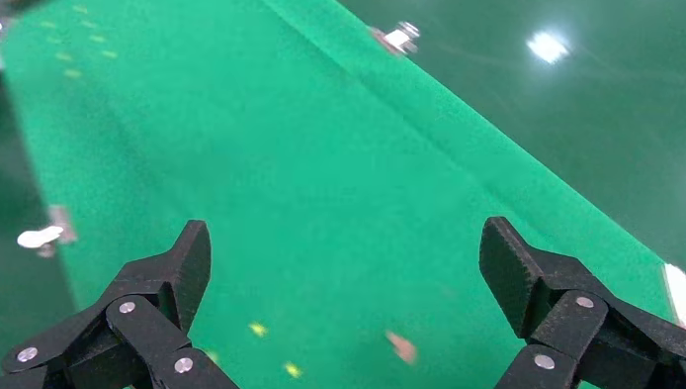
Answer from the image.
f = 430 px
I need to know which of the spot at x=195, y=74 and the spot at x=170, y=211 is farther from the camera.
Answer:
The spot at x=195, y=74
camera to the spot at x=669, y=62 distance pls
Roughly is fine. Spell it out.
Answer:
Sixty centimetres
farther from camera: the spot at x=218, y=163 or the spot at x=38, y=108?
Answer:
The spot at x=38, y=108
Looking at this photo, what's the depth of the spot at x=24, y=28? Roughly is fine. Spell it out.
Answer:
Ninety centimetres
how about the spot at x=230, y=331, is it farther than 70 centimetres from the camera
Return a boolean.
Answer:
False
How far do you reckon the spot at x=38, y=108 is from the spot at x=218, y=163? Roughly is fine. Spell it out.
Answer:
Forty-one centimetres
What distance is there between the spot at x=170, y=211 and the spot at x=24, y=28? Roughly is fine. Spell it out.
Answer:
Sixty-seven centimetres
